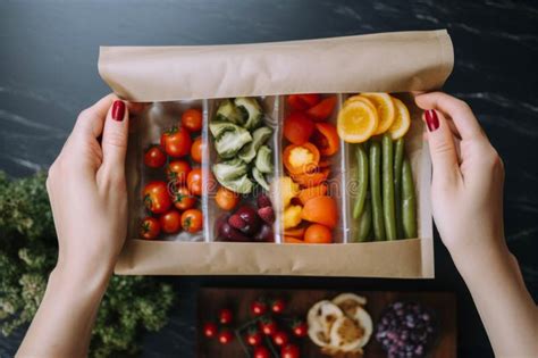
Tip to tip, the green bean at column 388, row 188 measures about 3.6 inches.
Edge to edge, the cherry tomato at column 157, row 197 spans 1.1 inches.
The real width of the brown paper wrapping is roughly 9.6 inches.
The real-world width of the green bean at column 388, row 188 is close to 0.3 inches.
